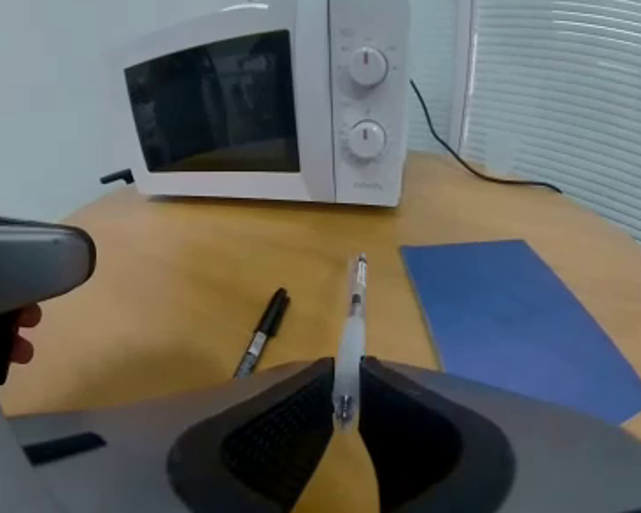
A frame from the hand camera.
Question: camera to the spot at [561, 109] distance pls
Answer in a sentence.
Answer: The image puts the spot at [561, 109] at a depth of 0.379 metres.

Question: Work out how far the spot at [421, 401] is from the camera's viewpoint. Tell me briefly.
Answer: The spot at [421, 401] sits 0.067 metres from the camera.

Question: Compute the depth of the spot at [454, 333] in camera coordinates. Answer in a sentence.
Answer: The estimated depth of the spot at [454, 333] from the camera is 0.174 metres.

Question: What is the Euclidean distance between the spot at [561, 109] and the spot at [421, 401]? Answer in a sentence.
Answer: As the crow flies, the spot at [561, 109] to the spot at [421, 401] is 0.675 metres.

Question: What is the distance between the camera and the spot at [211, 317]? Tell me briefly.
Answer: The camera depth at the spot at [211, 317] is 0.211 metres.

